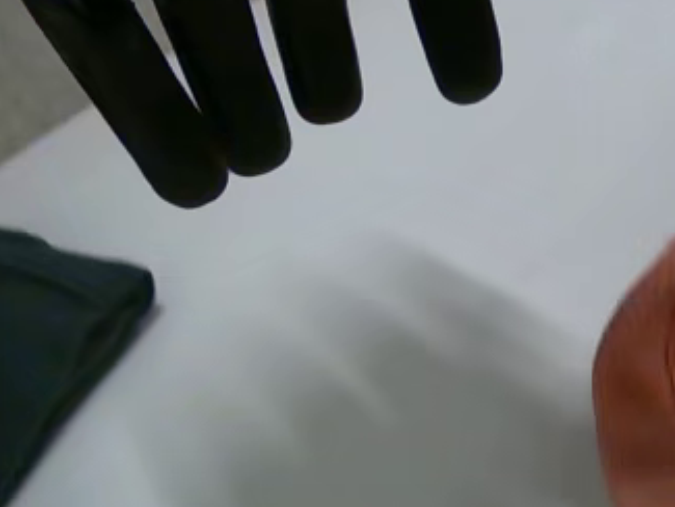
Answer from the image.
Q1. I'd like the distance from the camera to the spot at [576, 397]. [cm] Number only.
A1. 17.1

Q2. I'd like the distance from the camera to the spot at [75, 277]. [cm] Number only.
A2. 27.5

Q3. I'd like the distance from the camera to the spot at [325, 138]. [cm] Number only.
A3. 31.8

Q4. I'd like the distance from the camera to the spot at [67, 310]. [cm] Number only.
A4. 26.4

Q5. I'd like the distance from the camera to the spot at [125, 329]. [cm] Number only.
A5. 26.5

